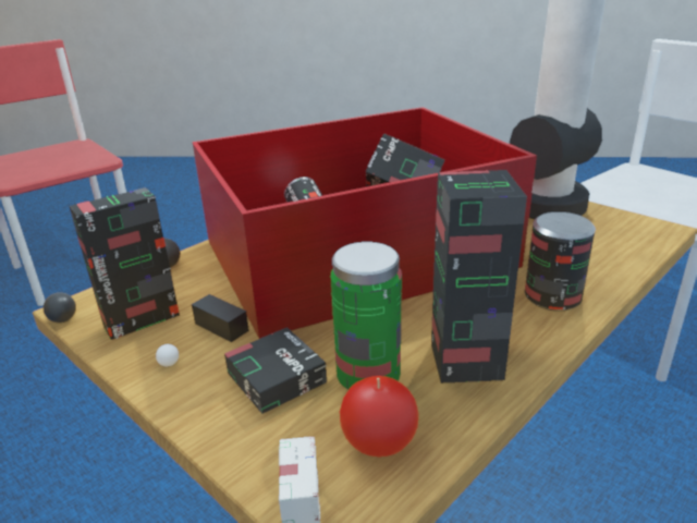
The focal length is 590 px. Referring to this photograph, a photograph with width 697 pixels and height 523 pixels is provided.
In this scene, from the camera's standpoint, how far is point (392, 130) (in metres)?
1.011

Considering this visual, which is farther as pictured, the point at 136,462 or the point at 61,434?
the point at 61,434

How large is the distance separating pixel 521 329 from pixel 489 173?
23.0 centimetres

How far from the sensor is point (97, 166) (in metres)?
2.128

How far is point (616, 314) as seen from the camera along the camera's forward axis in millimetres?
753

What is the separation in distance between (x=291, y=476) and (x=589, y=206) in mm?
791

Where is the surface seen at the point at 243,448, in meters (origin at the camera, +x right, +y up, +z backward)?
(-0.102, -0.182, -0.571)

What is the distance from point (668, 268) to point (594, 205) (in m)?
0.200

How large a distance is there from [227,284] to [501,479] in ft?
3.022

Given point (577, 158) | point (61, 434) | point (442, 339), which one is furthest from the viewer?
point (61, 434)

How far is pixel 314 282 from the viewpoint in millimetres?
723

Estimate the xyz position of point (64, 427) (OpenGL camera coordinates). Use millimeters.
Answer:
(-780, -457, -1613)

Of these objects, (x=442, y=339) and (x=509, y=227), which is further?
(x=442, y=339)

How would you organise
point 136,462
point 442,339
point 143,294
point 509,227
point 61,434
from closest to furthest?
point 509,227 → point 442,339 → point 143,294 → point 136,462 → point 61,434

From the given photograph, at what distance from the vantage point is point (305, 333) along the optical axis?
0.734 metres

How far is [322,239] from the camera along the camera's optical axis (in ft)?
2.298

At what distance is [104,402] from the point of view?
5.566 feet

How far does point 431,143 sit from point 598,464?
94.5 cm

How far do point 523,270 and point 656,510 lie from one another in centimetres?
84.1

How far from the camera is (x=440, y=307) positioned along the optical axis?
2.036 ft

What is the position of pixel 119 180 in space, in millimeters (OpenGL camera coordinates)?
(-855, 303, -2189)

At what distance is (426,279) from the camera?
79.5cm

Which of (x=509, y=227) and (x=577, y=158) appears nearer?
(x=509, y=227)
